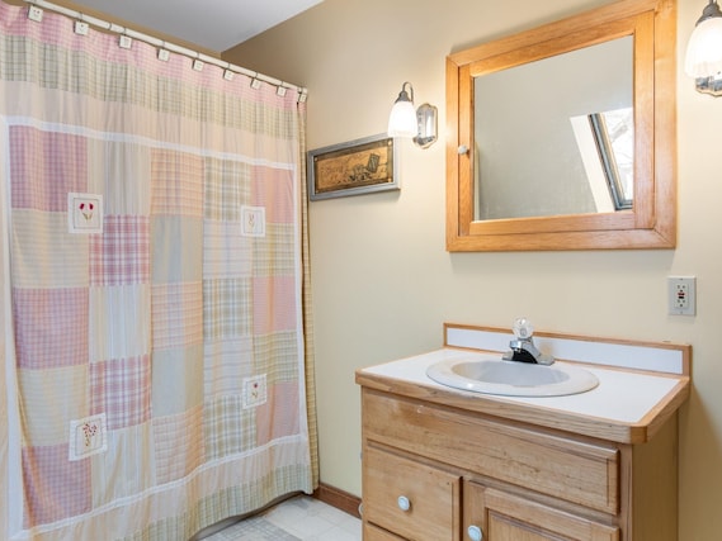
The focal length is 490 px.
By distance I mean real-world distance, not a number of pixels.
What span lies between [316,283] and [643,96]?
152 centimetres

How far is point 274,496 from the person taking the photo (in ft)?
7.44

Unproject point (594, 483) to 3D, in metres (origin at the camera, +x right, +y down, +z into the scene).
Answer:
(0.50, 0.46, 1.06)

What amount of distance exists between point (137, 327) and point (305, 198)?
999 millimetres

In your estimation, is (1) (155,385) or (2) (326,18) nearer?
(1) (155,385)

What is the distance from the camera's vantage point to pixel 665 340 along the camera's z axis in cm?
145

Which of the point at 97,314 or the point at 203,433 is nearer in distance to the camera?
the point at 97,314

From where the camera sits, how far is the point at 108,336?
1720mm

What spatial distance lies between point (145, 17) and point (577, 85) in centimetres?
205

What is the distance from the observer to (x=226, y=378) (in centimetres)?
209

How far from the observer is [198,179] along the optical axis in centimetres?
198

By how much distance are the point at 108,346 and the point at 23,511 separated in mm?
555

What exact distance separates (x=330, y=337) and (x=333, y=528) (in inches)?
32.9

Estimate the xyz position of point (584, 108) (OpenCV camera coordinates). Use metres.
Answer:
(0.71, -0.52, 1.58)

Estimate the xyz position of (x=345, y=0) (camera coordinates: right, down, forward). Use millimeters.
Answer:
(-70, -1227, 2214)

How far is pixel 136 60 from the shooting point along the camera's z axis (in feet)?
5.93

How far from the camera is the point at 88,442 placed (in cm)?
166

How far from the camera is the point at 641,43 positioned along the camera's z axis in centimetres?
145

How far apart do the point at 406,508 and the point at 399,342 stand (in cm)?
78

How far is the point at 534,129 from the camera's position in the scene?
5.55 ft

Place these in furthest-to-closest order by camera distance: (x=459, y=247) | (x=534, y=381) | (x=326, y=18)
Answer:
(x=326, y=18) > (x=459, y=247) > (x=534, y=381)

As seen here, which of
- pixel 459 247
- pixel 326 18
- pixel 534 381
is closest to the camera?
pixel 534 381

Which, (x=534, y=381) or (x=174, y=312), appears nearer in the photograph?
(x=534, y=381)
